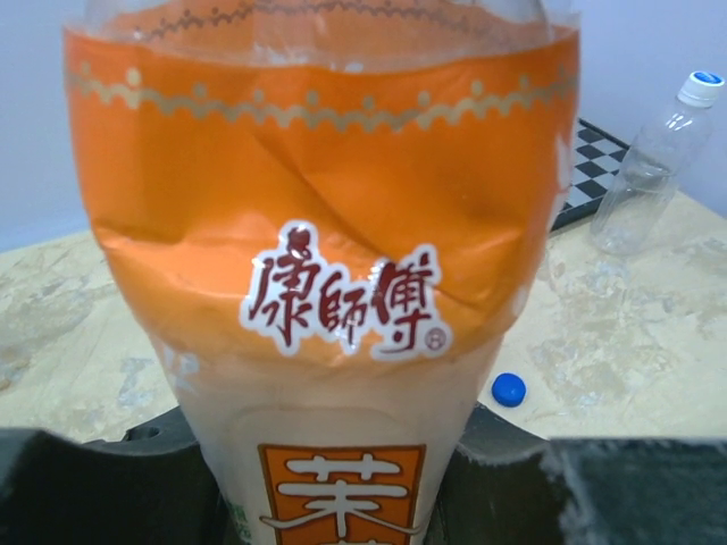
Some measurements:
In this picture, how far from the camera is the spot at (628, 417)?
15.8 inches
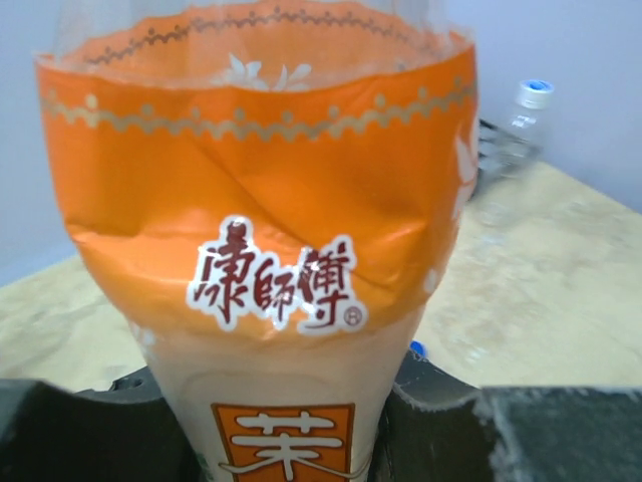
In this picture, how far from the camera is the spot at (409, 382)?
3.0 inches
